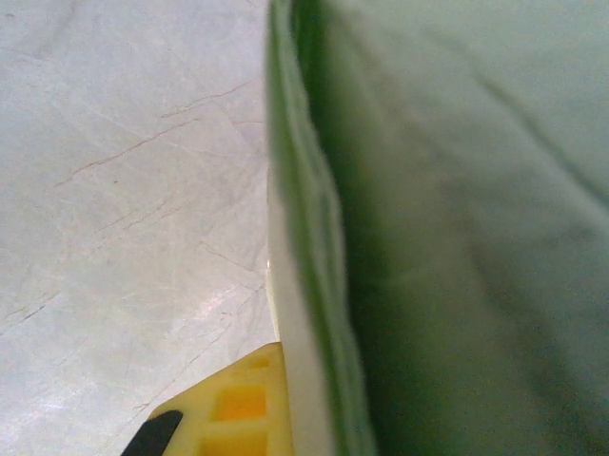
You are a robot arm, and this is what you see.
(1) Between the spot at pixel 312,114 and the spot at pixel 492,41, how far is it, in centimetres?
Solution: 11.4 cm
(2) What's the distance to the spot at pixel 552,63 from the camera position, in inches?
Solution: 8.2 in from the camera.
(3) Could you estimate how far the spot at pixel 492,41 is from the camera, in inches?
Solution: It's 8.4 in away.
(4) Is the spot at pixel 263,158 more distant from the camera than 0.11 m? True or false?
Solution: true
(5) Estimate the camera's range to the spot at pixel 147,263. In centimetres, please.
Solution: The spot at pixel 147,263 sits about 18.6 cm away.
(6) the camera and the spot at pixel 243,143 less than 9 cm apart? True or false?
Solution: false
